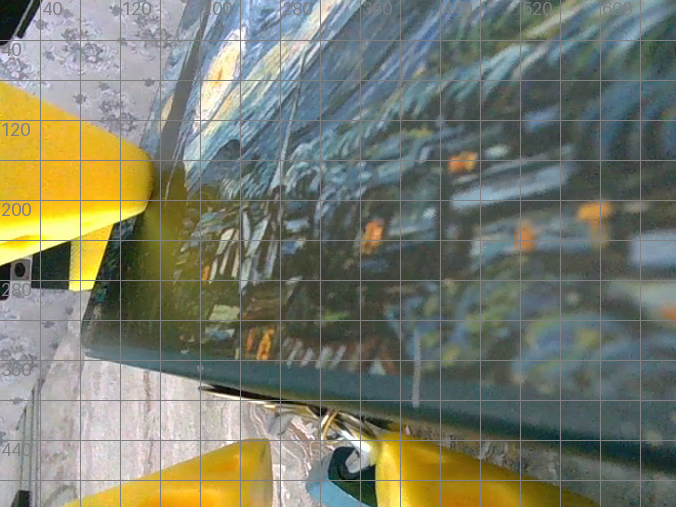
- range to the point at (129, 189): 4.6 in
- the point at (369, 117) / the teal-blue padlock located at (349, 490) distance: 3.4 in
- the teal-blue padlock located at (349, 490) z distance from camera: 4.2 in
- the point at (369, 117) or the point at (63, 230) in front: the point at (369, 117)
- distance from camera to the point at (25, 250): 4.6 in
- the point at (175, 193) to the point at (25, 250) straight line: 1.9 in
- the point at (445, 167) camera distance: 1.5 in
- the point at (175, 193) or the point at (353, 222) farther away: the point at (175, 193)
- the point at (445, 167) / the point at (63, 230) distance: 4.1 in
